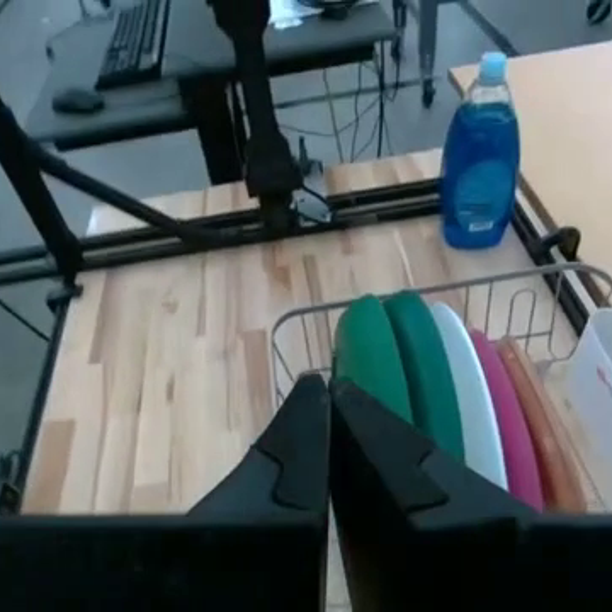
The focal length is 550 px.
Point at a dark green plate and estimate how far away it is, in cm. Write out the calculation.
Position in the image: (427, 371)
Edges: (407, 382), (450, 371)
Size in the image = √((450 - 407)² + (382 - 371)²) = 44 px
Actual size ≈ 3.4 cm
Distance from the camera = focal length · actual size / size in the image = 550 · 3.4 / 44 = 42.5 cm
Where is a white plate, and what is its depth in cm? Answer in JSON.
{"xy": [468, 376], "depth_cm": 42.3}
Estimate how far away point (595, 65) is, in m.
1.148
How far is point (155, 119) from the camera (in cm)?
112.7
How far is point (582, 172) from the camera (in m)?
0.922
